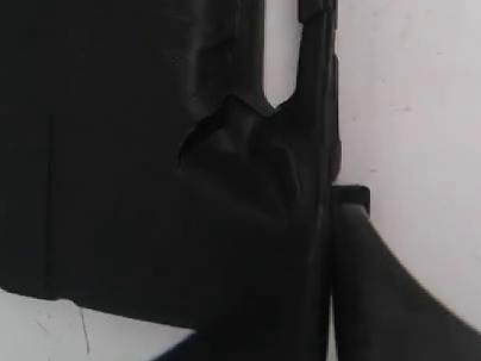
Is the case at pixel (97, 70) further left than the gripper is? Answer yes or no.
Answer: Yes
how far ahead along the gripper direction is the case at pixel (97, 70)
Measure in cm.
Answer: Roughly 13.8 centimetres
